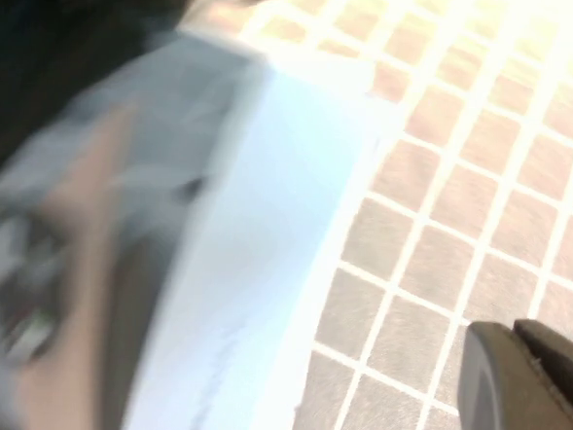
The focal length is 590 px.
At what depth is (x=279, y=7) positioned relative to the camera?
18.12 inches

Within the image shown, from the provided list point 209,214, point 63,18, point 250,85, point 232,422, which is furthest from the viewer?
point 250,85

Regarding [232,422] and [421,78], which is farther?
[421,78]

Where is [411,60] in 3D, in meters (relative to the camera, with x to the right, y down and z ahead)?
(0.095, -0.117, 0.449)

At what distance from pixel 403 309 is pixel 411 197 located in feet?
0.262

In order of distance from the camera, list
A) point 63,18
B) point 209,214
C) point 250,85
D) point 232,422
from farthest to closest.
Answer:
point 250,85
point 209,214
point 232,422
point 63,18

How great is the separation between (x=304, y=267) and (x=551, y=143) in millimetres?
209

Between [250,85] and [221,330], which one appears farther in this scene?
[250,85]

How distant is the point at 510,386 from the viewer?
0.281 ft

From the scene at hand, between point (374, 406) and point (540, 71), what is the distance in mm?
286

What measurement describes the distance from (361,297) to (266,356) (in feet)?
0.248

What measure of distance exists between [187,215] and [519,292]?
21.3 cm

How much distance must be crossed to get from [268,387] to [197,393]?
38mm

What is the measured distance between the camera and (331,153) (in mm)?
397

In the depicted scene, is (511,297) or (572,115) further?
(572,115)

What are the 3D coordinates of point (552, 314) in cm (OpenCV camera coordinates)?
(16.4, 6.2, 37.0)

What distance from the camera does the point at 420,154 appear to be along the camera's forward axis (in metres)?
0.414

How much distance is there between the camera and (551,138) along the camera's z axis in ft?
1.406

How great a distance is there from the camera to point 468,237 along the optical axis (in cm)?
38.9

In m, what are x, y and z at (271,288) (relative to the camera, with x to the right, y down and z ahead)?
(-0.009, 0.043, 0.344)

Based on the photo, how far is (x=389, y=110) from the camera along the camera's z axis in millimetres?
428

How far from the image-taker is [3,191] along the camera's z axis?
0.686 feet

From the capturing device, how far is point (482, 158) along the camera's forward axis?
1.366 ft
